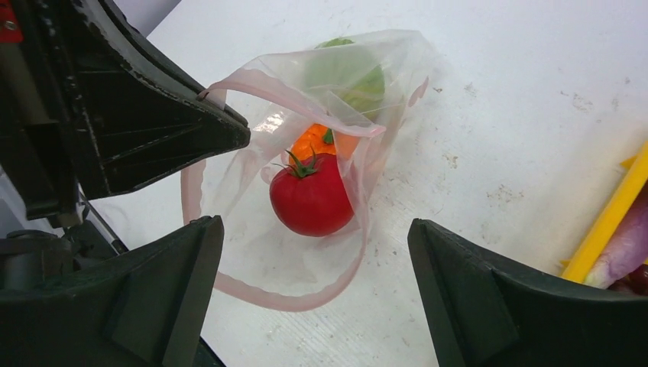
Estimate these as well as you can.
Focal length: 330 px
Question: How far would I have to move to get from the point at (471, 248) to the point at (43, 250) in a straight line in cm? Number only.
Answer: 39.5

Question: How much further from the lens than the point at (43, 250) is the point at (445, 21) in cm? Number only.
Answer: 11.9

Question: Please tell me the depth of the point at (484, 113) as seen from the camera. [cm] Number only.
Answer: 39.9

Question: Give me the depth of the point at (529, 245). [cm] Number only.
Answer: 34.8

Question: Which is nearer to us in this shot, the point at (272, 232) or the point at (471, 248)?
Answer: point at (471, 248)

